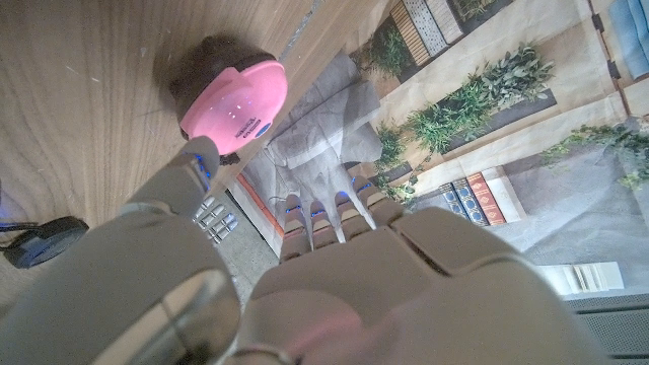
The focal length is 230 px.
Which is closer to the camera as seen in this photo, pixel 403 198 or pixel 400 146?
pixel 400 146

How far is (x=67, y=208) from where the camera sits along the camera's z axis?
0.820 feet

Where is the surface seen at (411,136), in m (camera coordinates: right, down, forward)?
(0.225, -0.116, 0.556)

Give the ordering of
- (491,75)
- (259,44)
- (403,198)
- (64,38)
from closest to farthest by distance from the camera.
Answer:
(64,38) → (259,44) → (491,75) → (403,198)

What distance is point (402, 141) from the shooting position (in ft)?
1.863

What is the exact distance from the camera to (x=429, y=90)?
495 millimetres

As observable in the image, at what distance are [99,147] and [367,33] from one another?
1.681 feet

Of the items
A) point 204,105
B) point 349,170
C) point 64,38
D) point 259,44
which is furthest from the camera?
point 349,170

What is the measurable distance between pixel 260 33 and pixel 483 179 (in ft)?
1.801

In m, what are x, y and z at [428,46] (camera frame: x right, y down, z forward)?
(0.223, -0.266, 0.464)

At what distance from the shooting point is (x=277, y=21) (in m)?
0.261

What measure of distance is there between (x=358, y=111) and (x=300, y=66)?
0.212 metres

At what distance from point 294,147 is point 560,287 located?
30.95 inches

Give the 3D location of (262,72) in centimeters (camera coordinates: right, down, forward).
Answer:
(-5.0, -9.3, 19.8)

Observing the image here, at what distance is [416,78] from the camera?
0.495 metres

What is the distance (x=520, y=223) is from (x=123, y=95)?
0.746 meters

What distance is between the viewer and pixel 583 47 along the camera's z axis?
1.216ft

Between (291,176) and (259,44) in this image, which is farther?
(291,176)

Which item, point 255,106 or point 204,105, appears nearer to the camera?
point 204,105

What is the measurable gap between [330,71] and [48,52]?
1.766 ft

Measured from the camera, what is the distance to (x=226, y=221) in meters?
0.517

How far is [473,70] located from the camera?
0.452 m

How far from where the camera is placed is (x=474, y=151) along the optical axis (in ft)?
1.696
